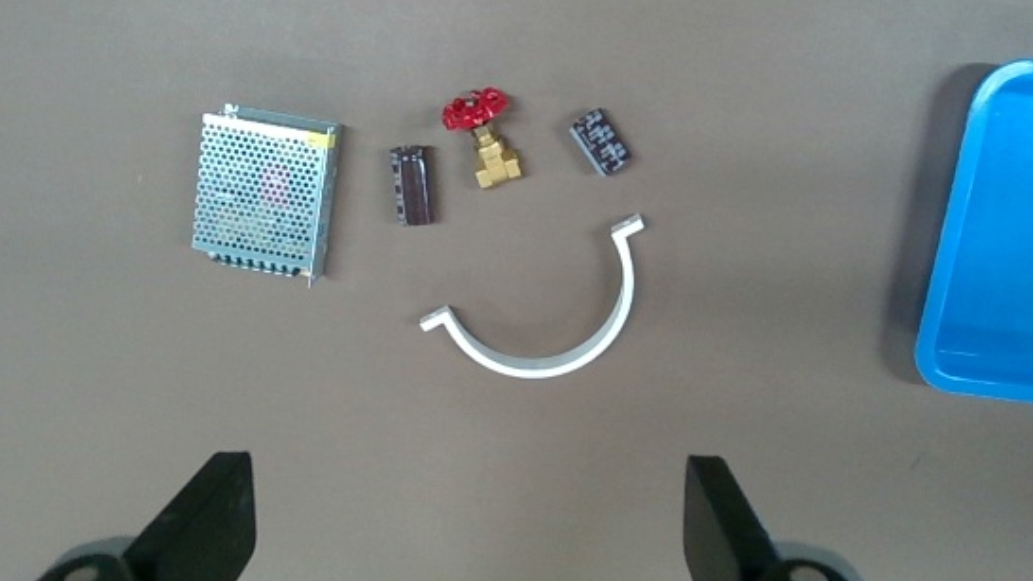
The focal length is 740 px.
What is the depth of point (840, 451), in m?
0.633
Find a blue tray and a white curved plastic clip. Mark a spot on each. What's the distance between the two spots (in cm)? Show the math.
Blue tray: at (1020, 305), depth ≈ 59.9 cm
White curved plastic clip: at (511, 366), depth ≈ 61.3 cm
Gap in the image plane ≈ 42.2 cm
Depth gap = 61.3 - 59.9 = 1.4 cm
Distance = sqrt(gap in the image plane^2 + depth gap^2) = sqrt(42.2^2 + 1.4^2) = 42.2 cm
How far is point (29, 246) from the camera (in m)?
0.631
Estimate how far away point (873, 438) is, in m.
0.629
